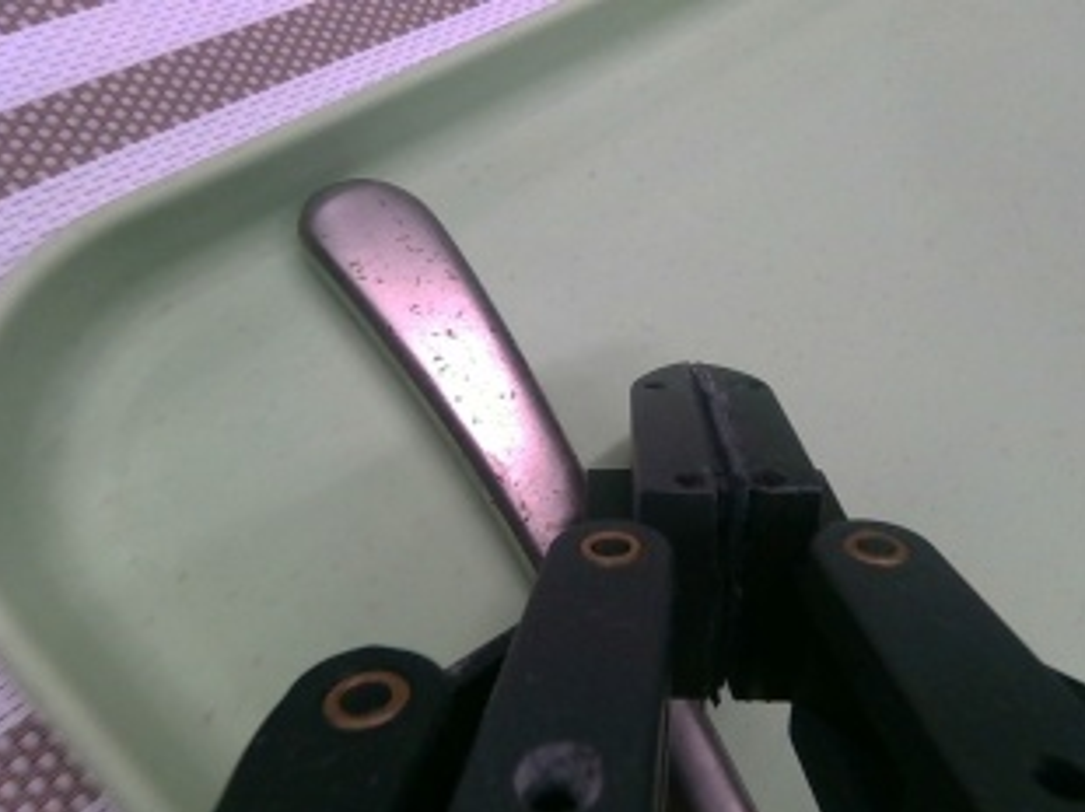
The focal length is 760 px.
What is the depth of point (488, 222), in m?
0.116
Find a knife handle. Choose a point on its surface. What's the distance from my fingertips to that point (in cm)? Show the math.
Where the fingertips would meet: pixel (683, 434), depth ≈ 11.2 cm
Knife handle: pixel (435, 334), depth ≈ 10.3 cm
Ahead = object depth - fingertip depth = 10.3 - 11.2 = -0.9 cm
Right of the fingertips ≈ -3.4 cm
Down from the fingertips ≈ -1.4 cm
Distance = √(ahead² + right² + down²) = √((-0.9)² + (-3.4)² + (-1.4)²) = 3.8 cm
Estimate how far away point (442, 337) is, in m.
0.104
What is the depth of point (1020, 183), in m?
0.163
